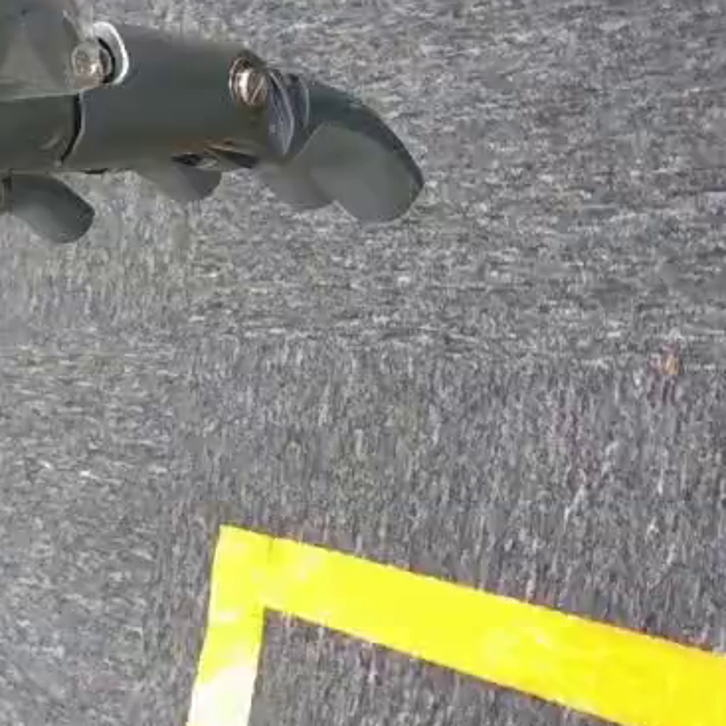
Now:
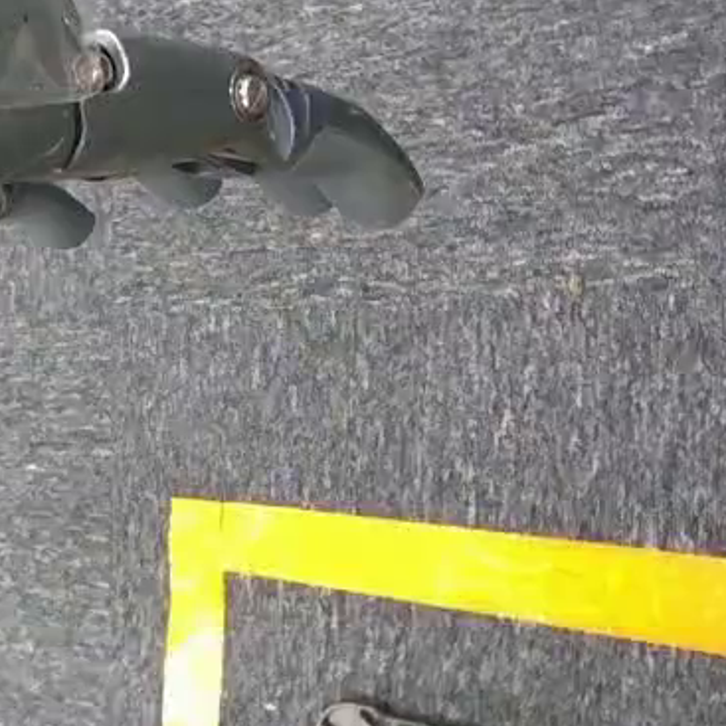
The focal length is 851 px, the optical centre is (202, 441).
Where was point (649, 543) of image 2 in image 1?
[719, 648]
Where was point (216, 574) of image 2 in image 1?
[256, 609]
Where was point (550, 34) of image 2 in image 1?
[679, 101]
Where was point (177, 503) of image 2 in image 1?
[226, 531]
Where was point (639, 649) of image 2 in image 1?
out of view
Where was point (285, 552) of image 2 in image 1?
[330, 598]
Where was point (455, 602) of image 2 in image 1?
[502, 677]
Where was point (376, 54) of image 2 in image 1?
[490, 101]
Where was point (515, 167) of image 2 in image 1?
[622, 234]
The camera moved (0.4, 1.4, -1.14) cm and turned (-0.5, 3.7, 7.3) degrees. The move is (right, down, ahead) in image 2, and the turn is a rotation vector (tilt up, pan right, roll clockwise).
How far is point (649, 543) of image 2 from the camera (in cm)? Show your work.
Same point in image 1: (719, 648)
Lens distortion: too large to triangulate
Depth by eye ≈ 45.1 cm
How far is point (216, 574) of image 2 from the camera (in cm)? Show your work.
Same point in image 1: (256, 609)
Lens distortion: small
With the camera's turn undone = (256, 609) rotated by (0.5, -3.7, -7.3) degrees = (221, 596)
Disparity in y = 596 - 574 = 22 px
Pixels from centre = 596 - 441 = 155 px
Depth = (focal length · move down - pixels from centre · move ahead) / disparity = (851 · 1.4 - 155 · (-1.14)) / 22 = (1191.4 - (-176.7)) / 22 = 1368.1 / 22 = 62.2 cm
